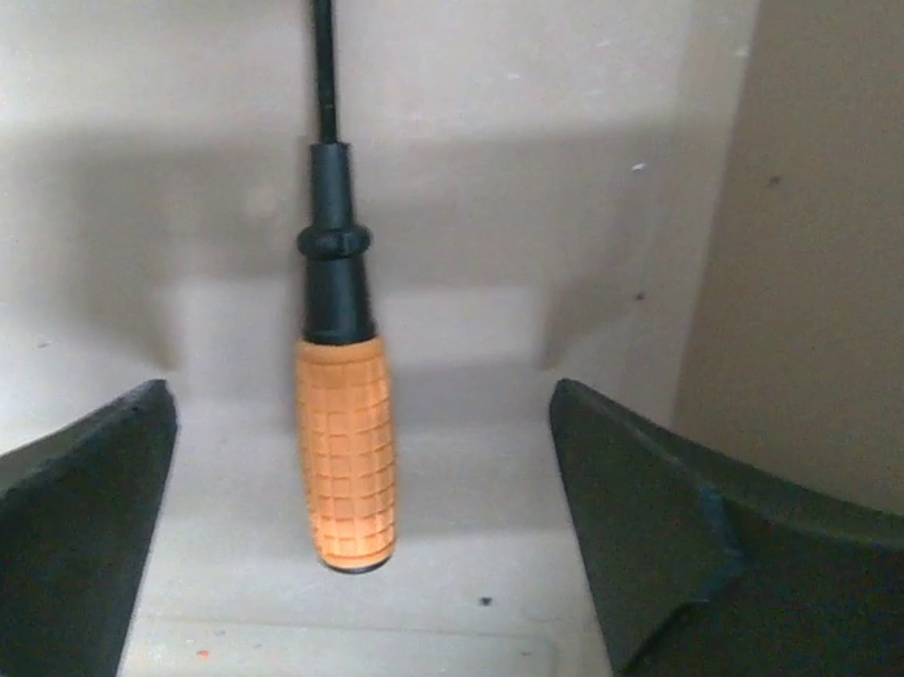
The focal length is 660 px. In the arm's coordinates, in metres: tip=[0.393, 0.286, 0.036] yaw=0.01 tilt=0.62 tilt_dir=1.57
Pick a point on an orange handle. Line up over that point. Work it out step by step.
Orange handle: at (344, 454)
Where the gripper would land: (373, 389)
Offset right in the picture: about -0.007 m
Offset up in the picture: about -0.014 m
Picture right, in the arm's axes = (cos(yaw), sin(yaw)) = (cos(0.01), sin(0.01)) = (1.000, 0.010)
Picture up, in the arm's axes = (-sin(yaw), cos(yaw)) = (-0.010, 1.000)
Move = offset right * picture right + offset up * picture up = -0.007 * (1.000, 0.010) + (-0.014) * (-0.010, 1.000) = (-0.007, -0.014) m
New position = tip + move = (0.393, 0.286) + (-0.007, -0.014) = (0.386, 0.272) m
Length of the move = sqrt((-0.007)^2 + (-0.014)^2) = 0.016 m
Lined up to begin with (within 0.02 m)? 0.016 < 0.02, so yes
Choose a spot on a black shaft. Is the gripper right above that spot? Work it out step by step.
Black shaft: at (325, 31)
Where the gripper would land: (373, 389)
Offset right in the picture: about -0.009 m
Offset up in the picture: about 0.076 m
Picture right, in the arm's axes = (cos(yaw), sin(yaw)) = (cos(0.01), sin(0.01)) = (1.000, 0.010)
Picture up, in the arm's axes = (-sin(yaw), cos(yaw)) = (-0.010, 1.000)
Move = offset right * picture right + offset up * picture up = -0.009 * (1.000, 0.010) + 0.076 * (-0.010, 1.000) = (-0.010, 0.076) m
New position = tip + move = (0.393, 0.286) + (-0.010, 0.076) = (0.383, 0.362) m
Length of the move = sqrt((-0.010)^2 + 0.076^2) = 0.077 m
Lined up (within 0.02 m)? 0.077 >= 0.02, so no
